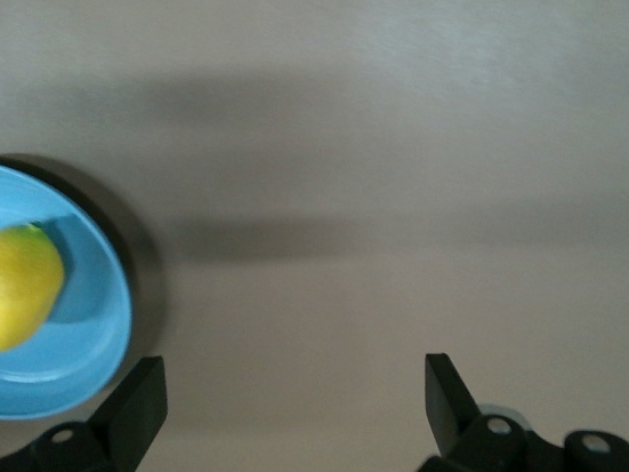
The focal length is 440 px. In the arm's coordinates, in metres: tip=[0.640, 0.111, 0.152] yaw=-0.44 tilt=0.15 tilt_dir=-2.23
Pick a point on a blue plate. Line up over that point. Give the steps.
Blue plate: pixel (65, 364)
Spot straight below the gripper: (315, 226)
Offset right in the image: about -0.191 m
Offset up in the image: about -0.106 m
Image right, in the arm's axes = (cos(yaw), sin(yaw)) = (cos(-0.44), sin(-0.44)) = (0.905, -0.426)
Image up, in the arm's axes = (-sin(yaw), cos(yaw)) = (0.426, 0.905)
Move = offset right * image right + offset up * image up = -0.191 * (0.905, -0.426) + (-0.106) * (0.426, 0.905) = (-0.218, -0.015) m
Goal = tip + move = (0.640, 0.111) + (-0.218, -0.015) = (0.422, 0.096) m
Distance to move = sqrt((-0.218)^2 + (-0.015)^2) = 0.219 m
Lined up already (within 0.02 m)? 0.219 >= 0.02, so no
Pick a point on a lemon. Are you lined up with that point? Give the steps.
Lemon: pixel (11, 269)
Spot straight below the gripper: (315, 226)
Offset right in the image: about -0.183 m
Offset up in the image: about -0.009 m
Image right, in the arm's axes = (cos(yaw), sin(yaw)) = (cos(-0.44), sin(-0.44)) = (0.905, -0.426)
Image up, in the arm's axes = (-sin(yaw), cos(yaw)) = (0.426, 0.905)
Move = offset right * image right + offset up * image up = -0.183 * (0.905, -0.426) + (-0.009) * (0.426, 0.905) = (-0.169, 0.070) m
Goal = tip + move = (0.640, 0.111) + (-0.169, 0.070) = (0.471, 0.181) m
Distance to move = sqrt((-0.169)^2 + 0.070^2) = 0.183 m
Lined up (within 0.02 m)? 0.183 >= 0.02, so no
